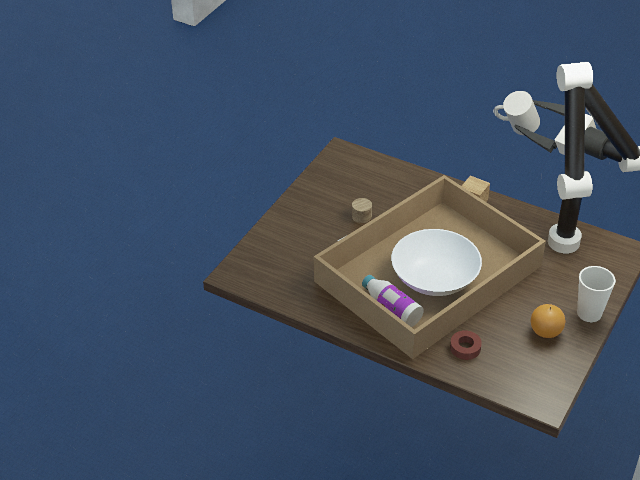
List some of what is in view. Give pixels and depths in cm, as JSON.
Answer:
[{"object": "cup", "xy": [594, 292], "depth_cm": 226.8}, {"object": "cylinder", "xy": [361, 210], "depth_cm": 254.8}]

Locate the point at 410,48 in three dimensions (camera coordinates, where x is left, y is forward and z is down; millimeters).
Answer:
(-351, 4362, -743)

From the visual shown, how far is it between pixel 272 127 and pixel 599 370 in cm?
148.4

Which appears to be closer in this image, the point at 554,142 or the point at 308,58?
the point at 554,142

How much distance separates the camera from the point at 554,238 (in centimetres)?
248.0

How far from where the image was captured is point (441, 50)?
4350 mm

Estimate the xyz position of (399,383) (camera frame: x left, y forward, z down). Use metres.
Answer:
(-0.222, 3.140, 0.401)

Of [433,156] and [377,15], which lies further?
[377,15]

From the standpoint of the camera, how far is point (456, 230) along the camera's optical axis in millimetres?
2546

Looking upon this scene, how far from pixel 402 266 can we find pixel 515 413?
0.427 metres

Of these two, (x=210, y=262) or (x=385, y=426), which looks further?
(x=210, y=262)

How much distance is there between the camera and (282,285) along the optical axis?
2.428 m

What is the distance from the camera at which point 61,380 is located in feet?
10.362

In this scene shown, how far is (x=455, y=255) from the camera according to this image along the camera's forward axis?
2459 mm

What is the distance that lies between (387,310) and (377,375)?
925mm

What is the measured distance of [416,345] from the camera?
2251 mm

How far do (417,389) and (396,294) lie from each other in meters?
0.858

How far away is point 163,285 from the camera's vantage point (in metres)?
3.429
